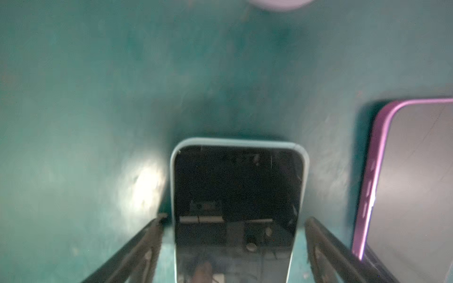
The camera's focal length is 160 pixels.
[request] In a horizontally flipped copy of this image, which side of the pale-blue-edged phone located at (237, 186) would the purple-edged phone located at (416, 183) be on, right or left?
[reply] Left
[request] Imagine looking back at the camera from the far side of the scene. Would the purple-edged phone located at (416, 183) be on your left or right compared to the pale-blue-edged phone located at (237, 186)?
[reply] Left
